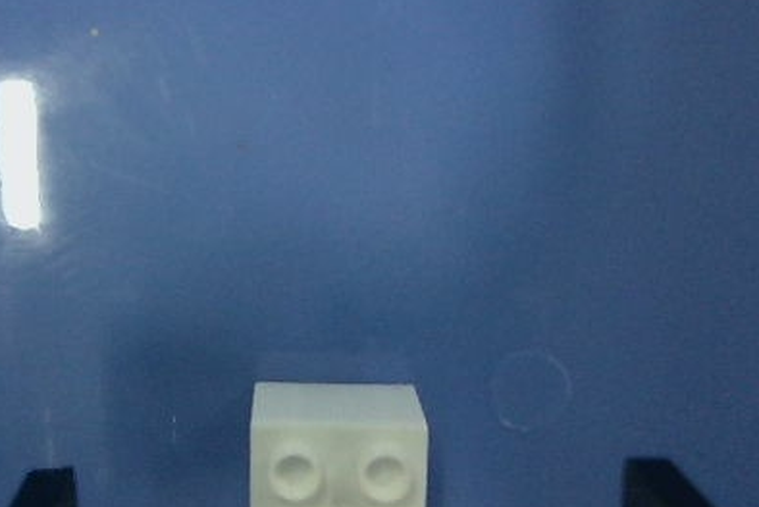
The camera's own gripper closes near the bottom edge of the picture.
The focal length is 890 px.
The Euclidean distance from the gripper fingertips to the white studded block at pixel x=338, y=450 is 0.6 cm.
